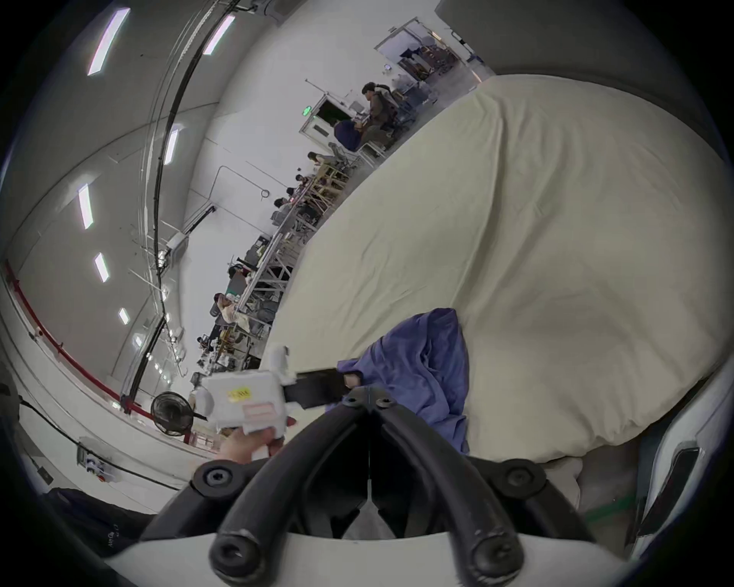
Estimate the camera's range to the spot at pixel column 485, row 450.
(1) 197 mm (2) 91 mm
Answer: 1
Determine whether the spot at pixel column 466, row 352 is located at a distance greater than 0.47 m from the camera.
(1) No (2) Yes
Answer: 1
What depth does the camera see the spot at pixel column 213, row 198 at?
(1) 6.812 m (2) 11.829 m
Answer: 1
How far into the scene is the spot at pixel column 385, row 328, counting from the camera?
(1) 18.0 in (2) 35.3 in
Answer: 1
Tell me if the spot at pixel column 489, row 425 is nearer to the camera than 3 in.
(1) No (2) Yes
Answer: 1
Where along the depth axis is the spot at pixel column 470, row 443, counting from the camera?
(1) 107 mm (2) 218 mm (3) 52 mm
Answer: 2
